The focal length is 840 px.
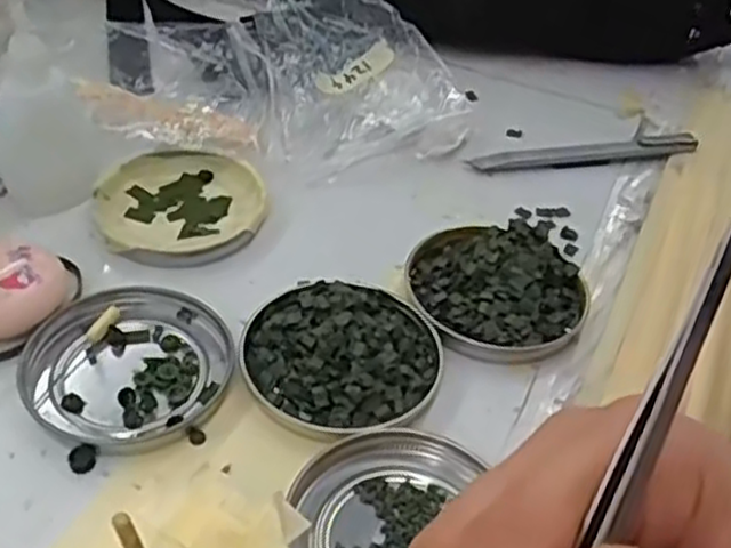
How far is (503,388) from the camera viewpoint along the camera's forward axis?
342 mm

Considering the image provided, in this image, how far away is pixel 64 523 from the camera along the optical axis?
11.05 inches

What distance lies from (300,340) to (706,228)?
0.218 m

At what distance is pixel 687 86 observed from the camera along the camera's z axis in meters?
0.539

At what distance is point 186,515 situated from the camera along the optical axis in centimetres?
24.9

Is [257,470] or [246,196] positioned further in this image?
[246,196]

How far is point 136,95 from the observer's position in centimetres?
44.8

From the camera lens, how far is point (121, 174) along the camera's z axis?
1.351ft

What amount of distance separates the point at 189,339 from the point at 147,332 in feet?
0.057

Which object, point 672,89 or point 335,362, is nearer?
point 335,362

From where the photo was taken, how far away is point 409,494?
29.7 centimetres

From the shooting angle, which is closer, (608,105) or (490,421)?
(490,421)

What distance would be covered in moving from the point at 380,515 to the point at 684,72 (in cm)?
39.2

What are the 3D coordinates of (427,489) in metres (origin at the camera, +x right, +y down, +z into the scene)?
(0.022, 0.077, 0.302)

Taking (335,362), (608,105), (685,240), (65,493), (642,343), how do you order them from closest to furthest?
(65,493), (335,362), (642,343), (685,240), (608,105)

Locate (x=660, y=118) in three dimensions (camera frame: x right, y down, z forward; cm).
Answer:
(17.6, -9.3, 50.7)

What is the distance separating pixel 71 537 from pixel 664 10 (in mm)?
486

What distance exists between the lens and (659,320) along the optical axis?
0.373 metres

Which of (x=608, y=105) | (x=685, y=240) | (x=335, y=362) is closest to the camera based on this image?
(x=335, y=362)

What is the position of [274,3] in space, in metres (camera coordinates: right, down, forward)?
(-0.053, -0.158, 0.492)

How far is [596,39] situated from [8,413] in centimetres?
47.0

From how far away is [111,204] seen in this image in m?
0.405

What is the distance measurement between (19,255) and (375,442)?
0.164 meters
